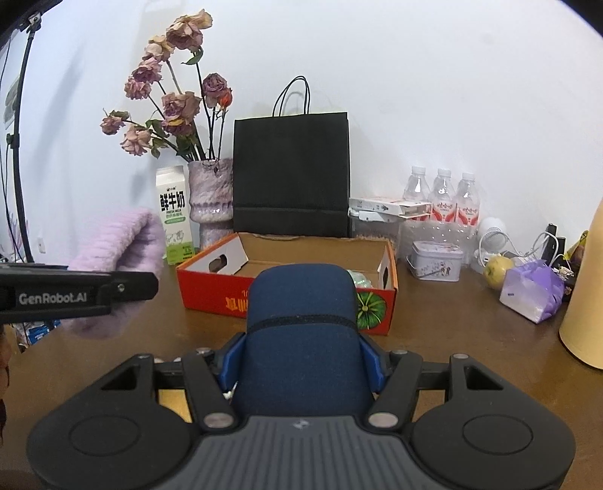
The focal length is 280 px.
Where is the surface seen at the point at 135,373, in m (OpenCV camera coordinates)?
(-0.054, 0.033, 0.074)

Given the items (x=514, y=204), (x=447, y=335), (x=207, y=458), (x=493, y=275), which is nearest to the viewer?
(x=207, y=458)

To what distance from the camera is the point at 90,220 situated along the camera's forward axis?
0.88 metres

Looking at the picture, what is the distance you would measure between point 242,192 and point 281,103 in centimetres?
25.3

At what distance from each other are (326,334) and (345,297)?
3.1 cm

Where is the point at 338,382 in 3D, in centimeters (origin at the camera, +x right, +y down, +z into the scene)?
(1.4, 4.4, 10.4)

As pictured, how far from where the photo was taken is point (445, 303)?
44.3cm

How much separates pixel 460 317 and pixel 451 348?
92 millimetres

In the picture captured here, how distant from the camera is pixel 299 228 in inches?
23.01

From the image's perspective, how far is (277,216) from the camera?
58.8 centimetres

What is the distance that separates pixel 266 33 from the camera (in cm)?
52.3

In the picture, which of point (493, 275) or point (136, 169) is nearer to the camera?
point (493, 275)

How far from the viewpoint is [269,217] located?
59.3 cm

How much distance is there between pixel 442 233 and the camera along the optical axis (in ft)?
1.89

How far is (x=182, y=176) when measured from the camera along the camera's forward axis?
0.59 meters

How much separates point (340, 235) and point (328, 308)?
44.4 cm

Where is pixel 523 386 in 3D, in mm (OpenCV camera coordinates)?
(267, 139, 237)

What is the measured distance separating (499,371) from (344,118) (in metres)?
0.49

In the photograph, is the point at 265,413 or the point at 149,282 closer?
the point at 265,413

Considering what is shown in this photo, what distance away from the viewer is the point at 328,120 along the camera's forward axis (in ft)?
1.60

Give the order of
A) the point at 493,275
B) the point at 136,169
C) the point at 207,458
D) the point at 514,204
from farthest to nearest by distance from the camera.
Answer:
the point at 136,169, the point at 514,204, the point at 493,275, the point at 207,458

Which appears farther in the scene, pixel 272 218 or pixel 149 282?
pixel 272 218

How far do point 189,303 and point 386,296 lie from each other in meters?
0.30
